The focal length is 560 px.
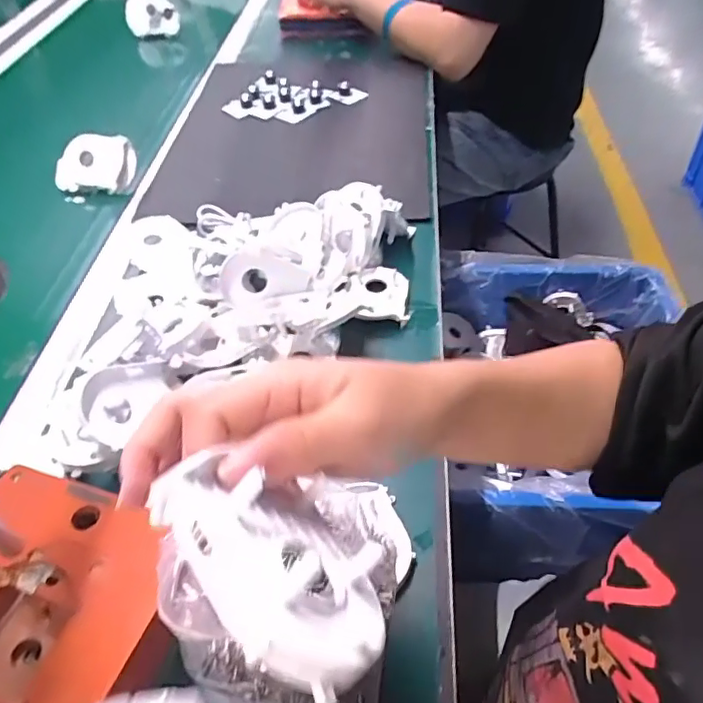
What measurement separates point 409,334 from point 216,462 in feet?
1.247

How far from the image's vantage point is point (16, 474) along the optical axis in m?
0.380

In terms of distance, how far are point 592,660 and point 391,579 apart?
4.21 inches

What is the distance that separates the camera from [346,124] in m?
0.883

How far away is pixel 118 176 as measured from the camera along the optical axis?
2.427 feet

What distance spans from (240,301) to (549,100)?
808 mm

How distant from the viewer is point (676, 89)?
2.117m

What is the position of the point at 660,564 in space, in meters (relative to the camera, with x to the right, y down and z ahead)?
(0.123, 0.085, 0.211)

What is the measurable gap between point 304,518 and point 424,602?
213mm

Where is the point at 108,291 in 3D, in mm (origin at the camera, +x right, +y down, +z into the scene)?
(-246, -59, 585)

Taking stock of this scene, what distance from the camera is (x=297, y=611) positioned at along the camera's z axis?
0.522 ft

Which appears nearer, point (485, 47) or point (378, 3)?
point (485, 47)

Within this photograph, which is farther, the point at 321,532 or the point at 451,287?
the point at 451,287

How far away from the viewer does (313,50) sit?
1.001m

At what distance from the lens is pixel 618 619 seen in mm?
218

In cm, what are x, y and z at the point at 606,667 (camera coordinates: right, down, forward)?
(10.9, 13.5, 22.5)

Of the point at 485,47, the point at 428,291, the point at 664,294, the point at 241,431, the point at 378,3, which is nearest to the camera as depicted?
the point at 241,431

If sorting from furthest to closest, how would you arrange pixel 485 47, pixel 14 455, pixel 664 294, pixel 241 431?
pixel 485 47 → pixel 664 294 → pixel 14 455 → pixel 241 431

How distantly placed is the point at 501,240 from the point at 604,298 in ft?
2.771

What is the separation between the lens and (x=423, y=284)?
58.8 centimetres

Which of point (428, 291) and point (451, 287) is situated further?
point (451, 287)

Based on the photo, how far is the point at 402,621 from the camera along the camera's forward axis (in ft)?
1.188

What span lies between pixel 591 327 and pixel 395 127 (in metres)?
0.425
